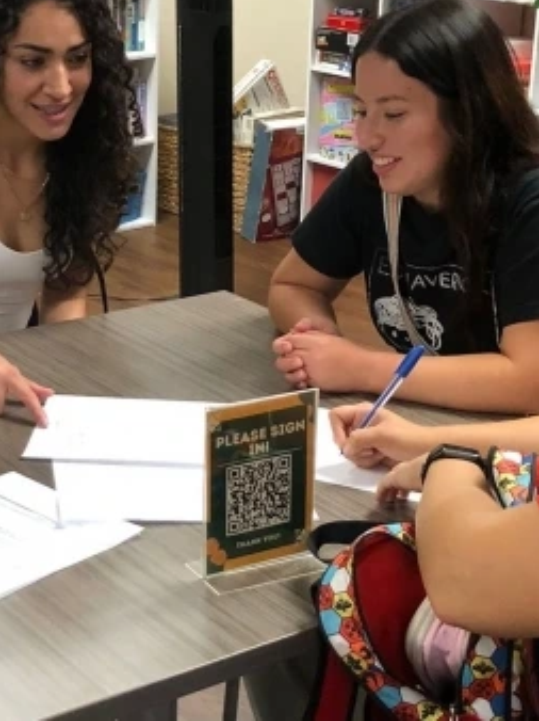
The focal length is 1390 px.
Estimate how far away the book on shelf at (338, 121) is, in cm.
488.3
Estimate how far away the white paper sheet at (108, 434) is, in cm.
162.5
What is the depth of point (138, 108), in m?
5.13
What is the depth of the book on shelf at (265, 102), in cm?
513.7
